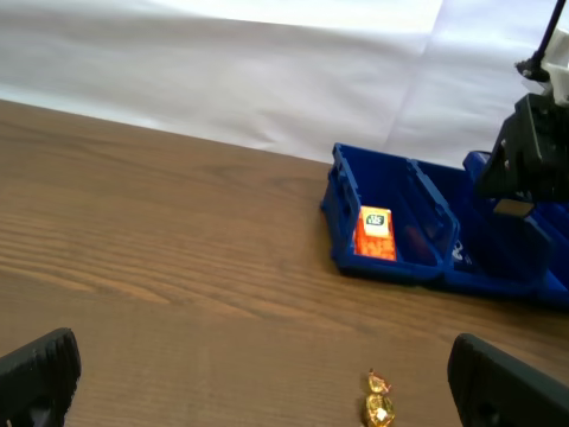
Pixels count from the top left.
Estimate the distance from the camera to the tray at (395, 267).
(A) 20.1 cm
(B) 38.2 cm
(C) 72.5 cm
(B) 38.2 cm
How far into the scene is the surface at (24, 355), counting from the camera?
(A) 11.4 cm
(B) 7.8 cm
(B) 7.8 cm
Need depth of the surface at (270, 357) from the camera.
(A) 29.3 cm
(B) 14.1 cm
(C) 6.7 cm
(A) 29.3 cm
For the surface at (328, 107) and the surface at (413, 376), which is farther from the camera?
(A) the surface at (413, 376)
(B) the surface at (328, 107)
(B) the surface at (328, 107)
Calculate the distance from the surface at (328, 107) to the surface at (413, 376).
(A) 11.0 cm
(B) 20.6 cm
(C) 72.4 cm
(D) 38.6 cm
(D) 38.6 cm
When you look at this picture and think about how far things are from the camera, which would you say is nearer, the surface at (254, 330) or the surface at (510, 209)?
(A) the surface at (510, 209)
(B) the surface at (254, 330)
(B) the surface at (254, 330)
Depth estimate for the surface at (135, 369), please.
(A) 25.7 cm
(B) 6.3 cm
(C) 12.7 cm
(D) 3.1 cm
(A) 25.7 cm
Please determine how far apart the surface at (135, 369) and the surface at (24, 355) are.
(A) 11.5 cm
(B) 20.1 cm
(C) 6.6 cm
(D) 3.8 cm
(B) 20.1 cm
